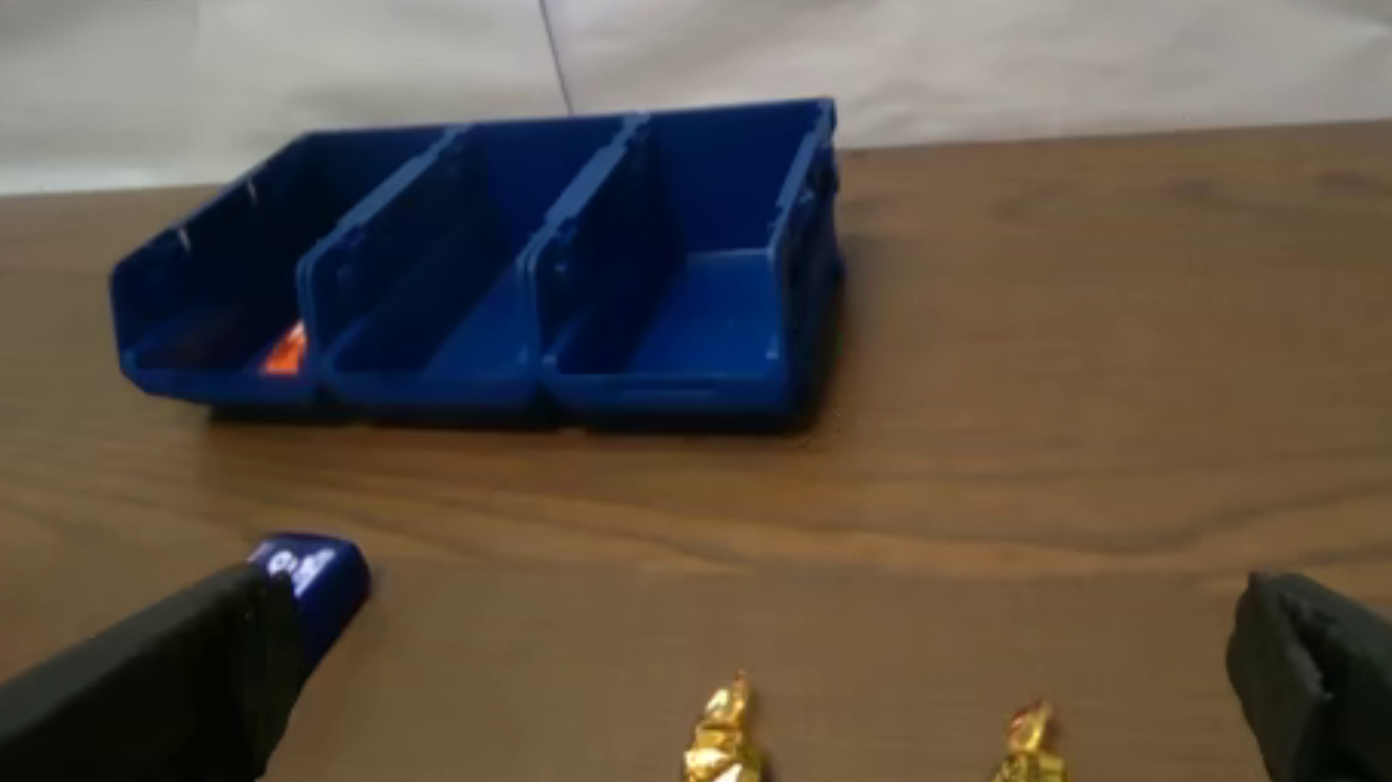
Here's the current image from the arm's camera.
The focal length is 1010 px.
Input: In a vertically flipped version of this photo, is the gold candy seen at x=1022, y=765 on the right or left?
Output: right
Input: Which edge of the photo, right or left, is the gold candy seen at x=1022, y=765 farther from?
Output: left
